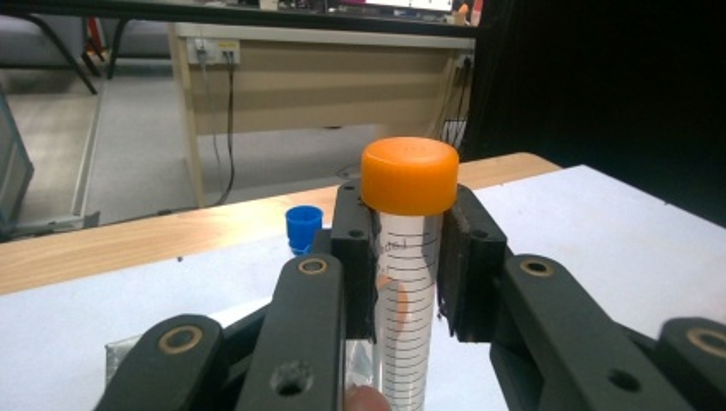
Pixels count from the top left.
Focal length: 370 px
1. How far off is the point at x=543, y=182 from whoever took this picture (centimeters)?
52.2 centimeters
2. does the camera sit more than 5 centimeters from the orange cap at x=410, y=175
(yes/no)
yes
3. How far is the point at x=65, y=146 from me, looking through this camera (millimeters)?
1956 millimeters
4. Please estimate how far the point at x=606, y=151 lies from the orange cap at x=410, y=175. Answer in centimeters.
132.4 centimeters
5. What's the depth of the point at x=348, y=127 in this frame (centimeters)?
259.4 centimeters
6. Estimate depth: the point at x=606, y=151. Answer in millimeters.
1159 millimeters
